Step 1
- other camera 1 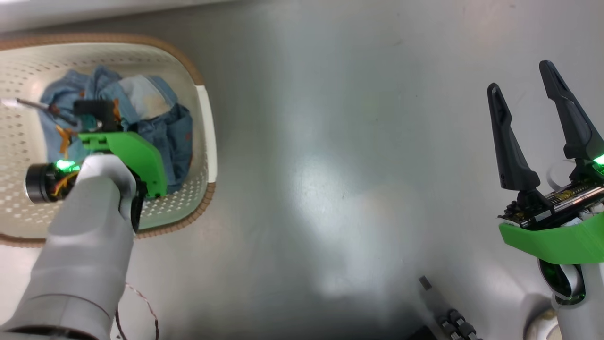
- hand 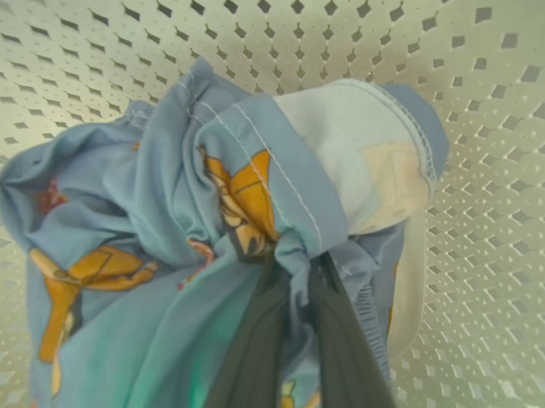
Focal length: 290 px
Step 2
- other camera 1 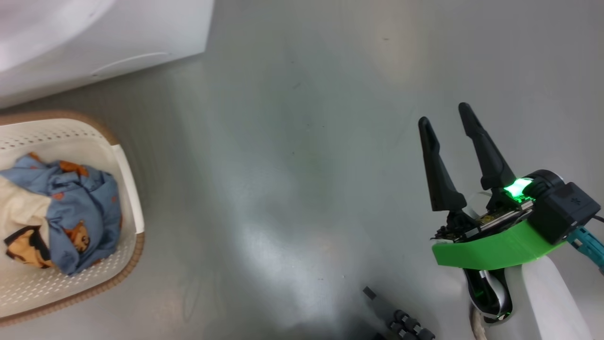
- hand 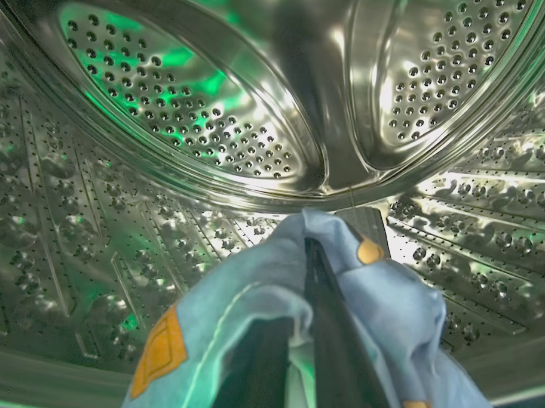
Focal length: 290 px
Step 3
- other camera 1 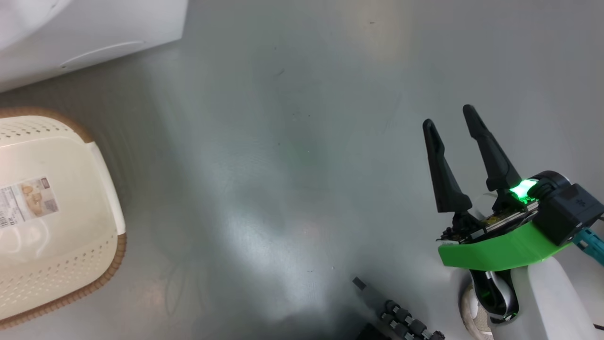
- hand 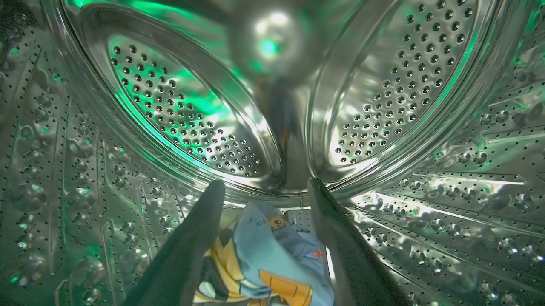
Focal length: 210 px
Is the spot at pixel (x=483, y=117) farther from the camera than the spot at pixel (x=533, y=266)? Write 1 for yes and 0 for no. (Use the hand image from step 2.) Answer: 1
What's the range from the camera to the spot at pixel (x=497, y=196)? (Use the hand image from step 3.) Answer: 0.179 metres
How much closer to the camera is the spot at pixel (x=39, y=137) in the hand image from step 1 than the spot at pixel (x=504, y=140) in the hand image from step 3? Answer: 0.027 metres
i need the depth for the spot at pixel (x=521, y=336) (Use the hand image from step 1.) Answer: 0.176 metres
